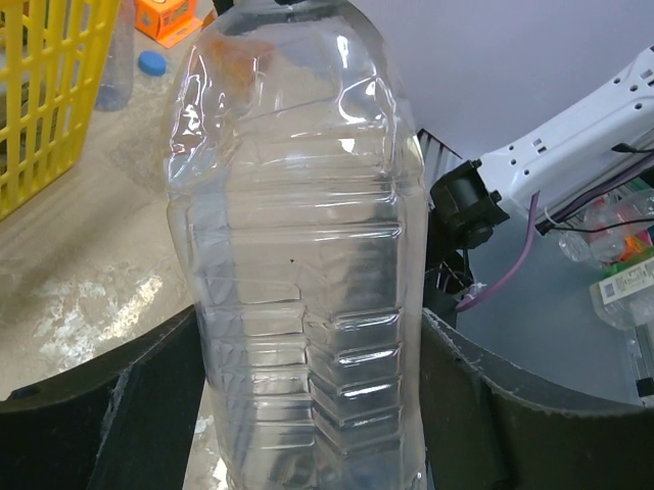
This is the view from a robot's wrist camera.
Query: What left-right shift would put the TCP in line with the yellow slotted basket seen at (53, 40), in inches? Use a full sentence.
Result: The left-right offset of the yellow slotted basket seen at (53, 40) with respect to the end effector is 6.3 inches left.
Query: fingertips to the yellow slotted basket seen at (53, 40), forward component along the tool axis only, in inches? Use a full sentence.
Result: The yellow slotted basket seen at (53, 40) lies ahead of the gripper tips, along the gripper axis, by 6.8 inches.
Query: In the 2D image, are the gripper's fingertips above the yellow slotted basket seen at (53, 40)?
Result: No.
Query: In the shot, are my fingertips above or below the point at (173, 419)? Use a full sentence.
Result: In the shot, the fingertips are above the point at (173, 419).
